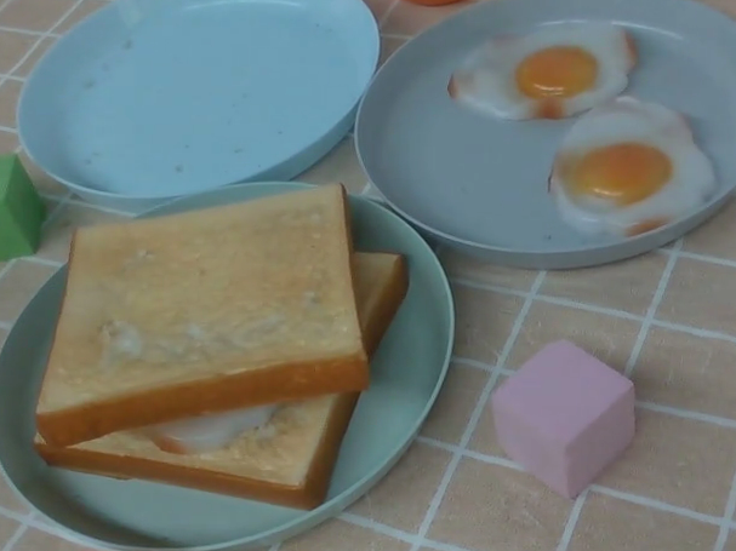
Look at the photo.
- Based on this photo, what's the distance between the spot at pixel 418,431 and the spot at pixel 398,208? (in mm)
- 109 mm
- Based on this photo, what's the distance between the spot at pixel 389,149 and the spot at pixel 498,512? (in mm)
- 200 mm
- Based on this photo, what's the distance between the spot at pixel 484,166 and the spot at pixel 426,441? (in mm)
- 151 mm
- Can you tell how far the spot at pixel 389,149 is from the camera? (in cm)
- 51.5 cm
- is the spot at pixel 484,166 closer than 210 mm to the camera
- no
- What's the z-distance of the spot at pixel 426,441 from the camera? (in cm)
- 40.6 cm
